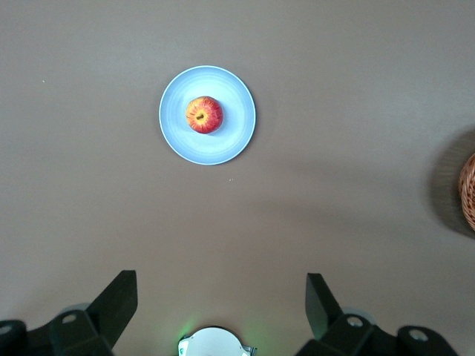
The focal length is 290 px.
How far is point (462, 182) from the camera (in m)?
0.56
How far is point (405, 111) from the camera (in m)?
0.59
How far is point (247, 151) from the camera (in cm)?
62.6
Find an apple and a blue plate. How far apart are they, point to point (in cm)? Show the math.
Apple: pixel (203, 109), depth ≈ 55.3 cm
Blue plate: pixel (217, 147), depth ≈ 61.9 cm
Offset across the image ≈ 7.0 cm
Depth offset = 61.9 − 55.3 = 6.6 cm
Straight-line distance = √(offset across the image² + depth offset²) = √(7.0² + 6.6²) = 9.6 cm
